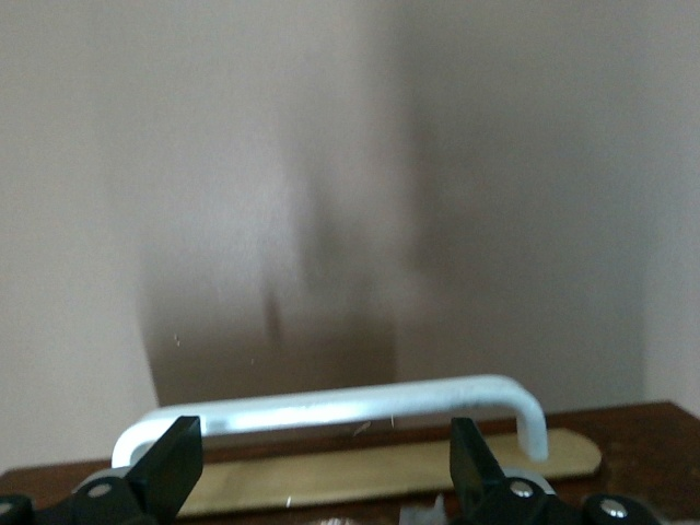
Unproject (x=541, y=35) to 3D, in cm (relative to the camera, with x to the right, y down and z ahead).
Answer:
(12.0, -14.7, 26.7)

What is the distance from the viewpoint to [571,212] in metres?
0.287

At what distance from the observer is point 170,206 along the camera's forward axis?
0.287 metres

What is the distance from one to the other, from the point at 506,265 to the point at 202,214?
8.34 inches

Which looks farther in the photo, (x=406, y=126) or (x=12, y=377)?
(x=12, y=377)

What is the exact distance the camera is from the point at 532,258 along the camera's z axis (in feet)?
0.960

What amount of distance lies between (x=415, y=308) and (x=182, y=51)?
0.229 m

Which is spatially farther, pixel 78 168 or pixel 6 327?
pixel 6 327

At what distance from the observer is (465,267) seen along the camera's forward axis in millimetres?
294

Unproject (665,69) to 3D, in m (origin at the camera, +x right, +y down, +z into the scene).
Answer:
(0.201, -0.127, 0.271)

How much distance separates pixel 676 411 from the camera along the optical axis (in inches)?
8.66

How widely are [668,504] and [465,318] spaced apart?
153mm

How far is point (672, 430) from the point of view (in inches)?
8.08

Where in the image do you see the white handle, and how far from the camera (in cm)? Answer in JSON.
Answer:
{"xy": [361, 407], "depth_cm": 17.0}

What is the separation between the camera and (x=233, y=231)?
0.290m

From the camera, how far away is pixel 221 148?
0.919 feet

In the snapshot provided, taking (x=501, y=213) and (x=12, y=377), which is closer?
(x=501, y=213)

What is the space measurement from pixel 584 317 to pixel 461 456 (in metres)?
0.215
